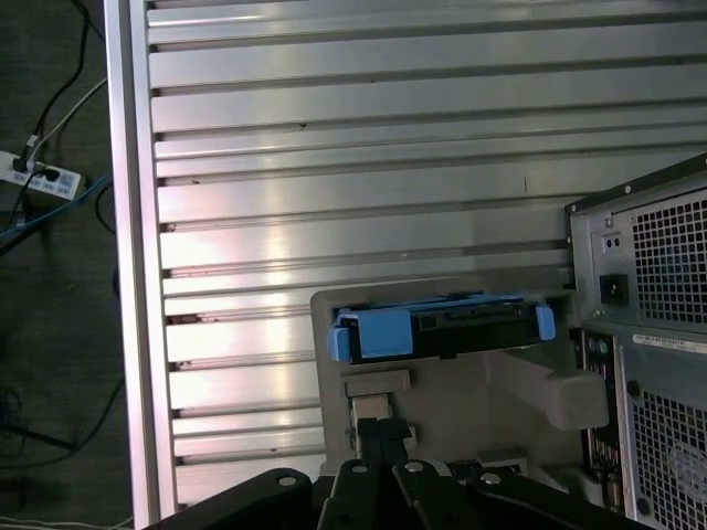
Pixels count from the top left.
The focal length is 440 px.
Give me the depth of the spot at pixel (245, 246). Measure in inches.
14.9 inches
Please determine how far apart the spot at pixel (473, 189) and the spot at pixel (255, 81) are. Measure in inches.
8.5 inches
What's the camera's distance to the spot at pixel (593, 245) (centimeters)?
36.7 centimeters
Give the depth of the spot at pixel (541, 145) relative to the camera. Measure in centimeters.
38.9 centimeters
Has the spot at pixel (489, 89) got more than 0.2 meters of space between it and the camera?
yes
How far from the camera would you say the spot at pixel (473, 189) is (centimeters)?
38.6 centimeters
